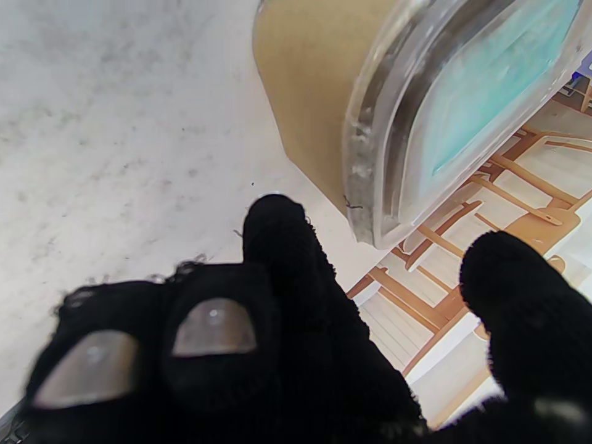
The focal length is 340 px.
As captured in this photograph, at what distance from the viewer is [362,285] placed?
45.5 centimetres

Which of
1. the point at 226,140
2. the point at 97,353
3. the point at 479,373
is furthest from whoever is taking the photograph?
the point at 479,373

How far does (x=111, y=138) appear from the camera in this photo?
0.115m

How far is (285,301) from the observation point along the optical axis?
0.091m

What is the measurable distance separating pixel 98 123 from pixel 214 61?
0.144ft

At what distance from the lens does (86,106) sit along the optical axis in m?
0.105

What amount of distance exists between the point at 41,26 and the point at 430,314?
17.24 inches

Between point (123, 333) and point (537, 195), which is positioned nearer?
point (123, 333)

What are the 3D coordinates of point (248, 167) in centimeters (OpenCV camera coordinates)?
(-2.3, -2.6, 16.3)

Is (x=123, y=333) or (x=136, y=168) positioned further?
(x=136, y=168)

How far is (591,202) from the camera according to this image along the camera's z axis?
43.3 centimetres

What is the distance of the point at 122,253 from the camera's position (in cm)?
14.7

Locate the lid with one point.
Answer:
[472,87]

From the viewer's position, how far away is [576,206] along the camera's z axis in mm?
435

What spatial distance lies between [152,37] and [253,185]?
80mm

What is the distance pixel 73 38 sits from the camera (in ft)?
0.304

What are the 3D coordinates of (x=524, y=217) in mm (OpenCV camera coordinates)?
(314, -5, 447)

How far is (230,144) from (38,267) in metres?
0.085
